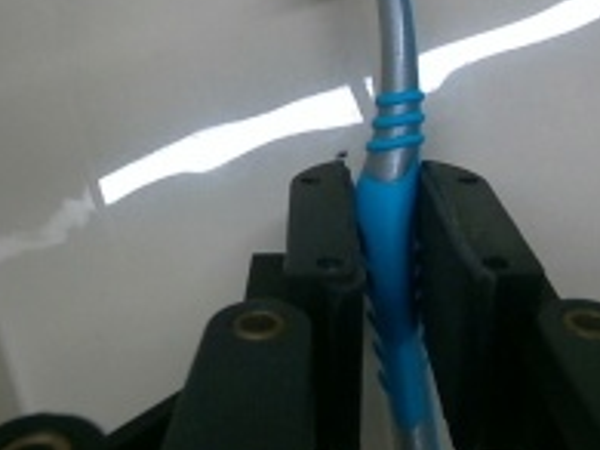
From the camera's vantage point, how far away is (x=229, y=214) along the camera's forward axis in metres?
0.12

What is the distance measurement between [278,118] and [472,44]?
3.9cm

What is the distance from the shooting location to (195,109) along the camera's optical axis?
0.12 meters

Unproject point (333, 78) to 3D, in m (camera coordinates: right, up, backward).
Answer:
(0.006, 0.028, -0.123)

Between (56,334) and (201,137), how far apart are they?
0.04 meters

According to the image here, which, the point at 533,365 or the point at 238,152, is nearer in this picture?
the point at 533,365

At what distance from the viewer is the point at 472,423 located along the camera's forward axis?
0.247 ft

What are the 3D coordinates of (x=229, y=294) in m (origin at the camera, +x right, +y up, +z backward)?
(-0.013, -0.012, -0.123)

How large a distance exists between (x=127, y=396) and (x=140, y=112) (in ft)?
0.17

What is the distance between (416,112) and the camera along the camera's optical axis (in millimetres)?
90

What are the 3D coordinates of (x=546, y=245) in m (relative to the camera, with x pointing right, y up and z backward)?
(0.045, -0.004, -0.120)

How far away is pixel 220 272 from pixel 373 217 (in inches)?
1.65

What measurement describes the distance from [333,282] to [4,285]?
7.8 cm

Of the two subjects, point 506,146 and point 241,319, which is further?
point 506,146

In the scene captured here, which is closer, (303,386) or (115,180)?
(303,386)

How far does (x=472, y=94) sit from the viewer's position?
12.2 cm

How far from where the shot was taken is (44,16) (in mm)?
127

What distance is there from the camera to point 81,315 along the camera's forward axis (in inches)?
4.92

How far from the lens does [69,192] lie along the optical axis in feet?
0.41

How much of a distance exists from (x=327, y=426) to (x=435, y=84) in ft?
0.23

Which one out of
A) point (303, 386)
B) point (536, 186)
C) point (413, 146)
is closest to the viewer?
point (303, 386)

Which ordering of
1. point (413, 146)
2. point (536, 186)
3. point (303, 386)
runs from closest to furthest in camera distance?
point (303, 386) < point (413, 146) < point (536, 186)

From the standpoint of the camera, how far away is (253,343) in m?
0.07
